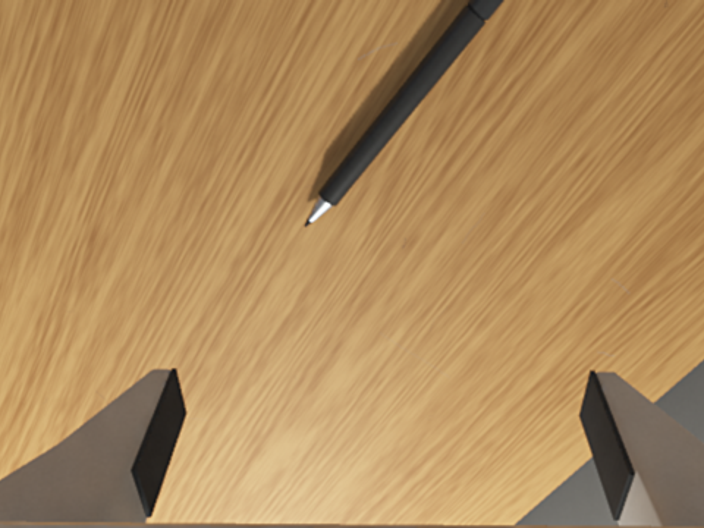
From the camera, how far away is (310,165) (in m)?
0.223

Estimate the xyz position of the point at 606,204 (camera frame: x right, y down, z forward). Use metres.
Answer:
(0.092, -0.021, 0.227)

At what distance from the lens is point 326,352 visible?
10.57 inches

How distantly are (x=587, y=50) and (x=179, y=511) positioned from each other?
0.282 metres

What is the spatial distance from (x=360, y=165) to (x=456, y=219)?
4.4cm

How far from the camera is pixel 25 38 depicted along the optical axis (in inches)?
7.98

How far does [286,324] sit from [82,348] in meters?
0.086

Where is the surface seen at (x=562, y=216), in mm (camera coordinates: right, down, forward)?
(77, -17, 231)

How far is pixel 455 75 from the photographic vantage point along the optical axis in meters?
0.204

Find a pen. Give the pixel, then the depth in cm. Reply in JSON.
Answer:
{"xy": [404, 103], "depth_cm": 20.1}

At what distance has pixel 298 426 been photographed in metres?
0.292

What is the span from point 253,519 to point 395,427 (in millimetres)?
98

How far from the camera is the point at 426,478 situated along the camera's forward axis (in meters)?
0.310

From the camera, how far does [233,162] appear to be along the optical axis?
223mm

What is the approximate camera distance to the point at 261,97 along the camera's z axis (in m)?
0.210
